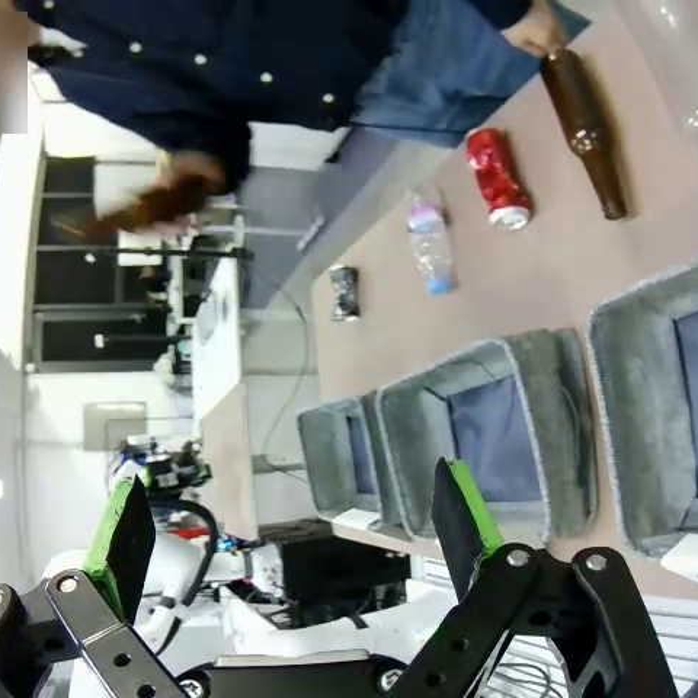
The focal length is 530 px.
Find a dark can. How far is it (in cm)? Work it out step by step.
Position in the image: (343, 290)
Opposite edges: (343, 266), (345, 320)
Size in pixels = √((345 - 343)² + (320 - 266)²) = 54 px
Physical size ≈ 10.6 cm
Distance from the camera = focal length × physical size / size in pixels = 530 × 10.6 / 54 = 104.0 cm
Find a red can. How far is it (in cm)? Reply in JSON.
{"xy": [498, 178], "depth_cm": 57.3}
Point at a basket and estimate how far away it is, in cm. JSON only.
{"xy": [621, 422], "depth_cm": 38.1}
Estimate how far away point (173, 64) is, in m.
0.612
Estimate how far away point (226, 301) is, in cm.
221.5
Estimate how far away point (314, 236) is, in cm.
337.2
